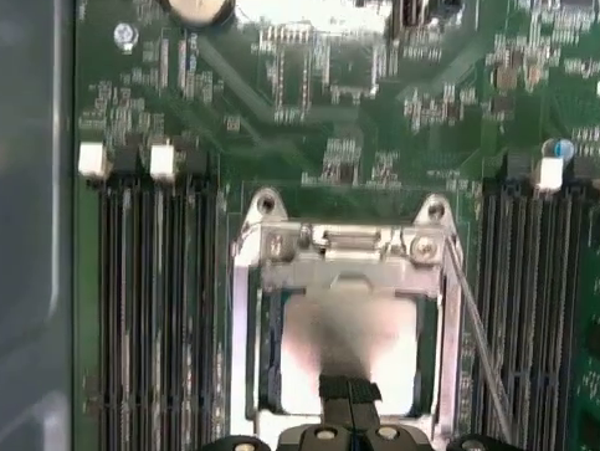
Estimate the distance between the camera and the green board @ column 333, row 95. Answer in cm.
~16.0 centimetres

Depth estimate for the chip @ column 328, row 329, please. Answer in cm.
~15.9 centimetres

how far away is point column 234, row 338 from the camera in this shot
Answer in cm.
~16.6 centimetres

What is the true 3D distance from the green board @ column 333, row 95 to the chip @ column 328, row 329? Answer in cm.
~7.7 centimetres

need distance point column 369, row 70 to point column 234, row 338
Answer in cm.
~10.0 centimetres

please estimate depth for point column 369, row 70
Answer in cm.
~15.9 centimetres

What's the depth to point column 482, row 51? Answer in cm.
~15.9 centimetres

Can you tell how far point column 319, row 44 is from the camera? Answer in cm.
~15.9 centimetres

